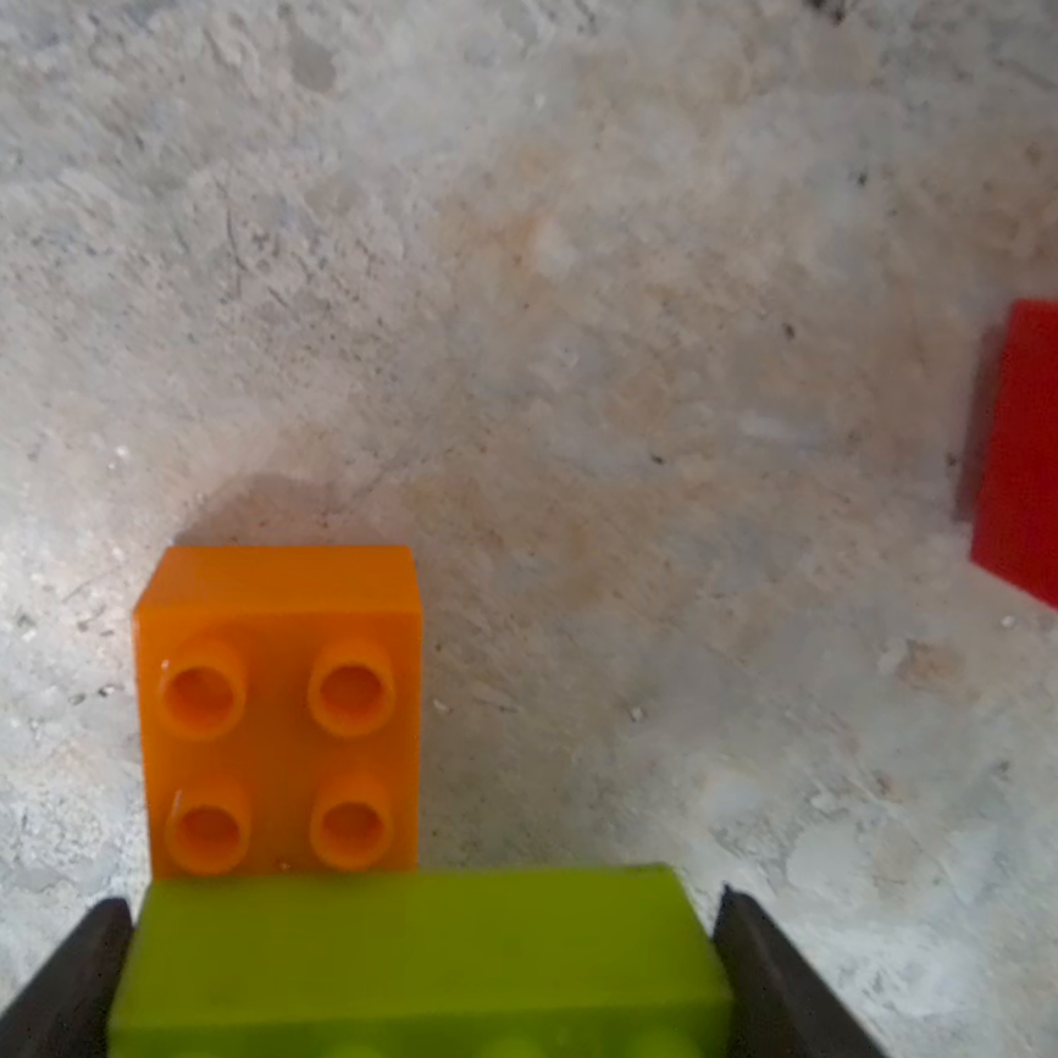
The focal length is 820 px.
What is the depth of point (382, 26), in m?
0.096
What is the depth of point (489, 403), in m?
0.105
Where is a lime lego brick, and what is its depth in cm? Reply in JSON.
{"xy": [413, 1009], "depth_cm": 7.6}
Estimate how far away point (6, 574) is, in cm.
10.9
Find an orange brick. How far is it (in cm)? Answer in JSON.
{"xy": [280, 704], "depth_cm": 8.8}
